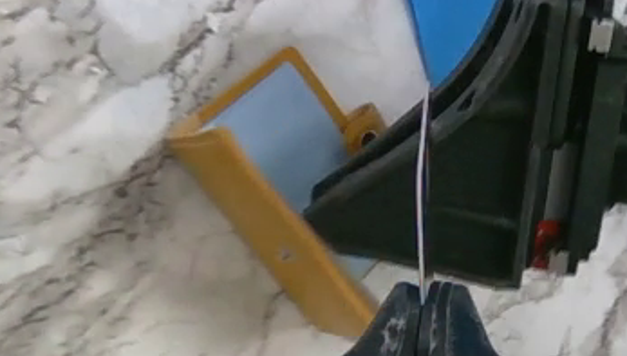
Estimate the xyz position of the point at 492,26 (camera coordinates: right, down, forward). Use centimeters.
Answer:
(6.5, -5.5, 27.9)

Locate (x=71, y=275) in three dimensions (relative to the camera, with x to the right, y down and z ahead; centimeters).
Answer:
(-8.5, 3.6, 30.3)

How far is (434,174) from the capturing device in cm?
26.3

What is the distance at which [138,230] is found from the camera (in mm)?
318

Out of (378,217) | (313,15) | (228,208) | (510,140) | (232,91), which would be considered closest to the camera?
(510,140)

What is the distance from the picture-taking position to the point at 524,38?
0.754ft

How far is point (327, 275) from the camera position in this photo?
0.970 feet

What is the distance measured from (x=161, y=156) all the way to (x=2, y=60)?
0.210 ft

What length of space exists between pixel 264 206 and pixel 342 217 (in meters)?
0.03

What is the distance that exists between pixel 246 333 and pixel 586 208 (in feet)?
0.51

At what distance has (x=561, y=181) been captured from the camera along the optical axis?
0.25 meters

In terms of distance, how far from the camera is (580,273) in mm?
454

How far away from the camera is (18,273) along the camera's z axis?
0.965ft

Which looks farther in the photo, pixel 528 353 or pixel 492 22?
pixel 528 353

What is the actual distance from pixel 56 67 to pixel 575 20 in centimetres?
19.1

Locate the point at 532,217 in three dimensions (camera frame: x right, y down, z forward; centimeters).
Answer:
(7.2, 1.3, 25.2)

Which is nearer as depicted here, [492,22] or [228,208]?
[492,22]

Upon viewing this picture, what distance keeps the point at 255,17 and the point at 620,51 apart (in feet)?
0.60

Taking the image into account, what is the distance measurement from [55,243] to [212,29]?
109 millimetres

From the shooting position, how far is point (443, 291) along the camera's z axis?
0.437 feet

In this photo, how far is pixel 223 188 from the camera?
31.3cm

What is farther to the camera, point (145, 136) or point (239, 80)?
point (239, 80)

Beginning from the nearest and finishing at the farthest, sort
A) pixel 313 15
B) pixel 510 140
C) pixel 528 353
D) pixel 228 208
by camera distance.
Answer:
1. pixel 510 140
2. pixel 228 208
3. pixel 313 15
4. pixel 528 353
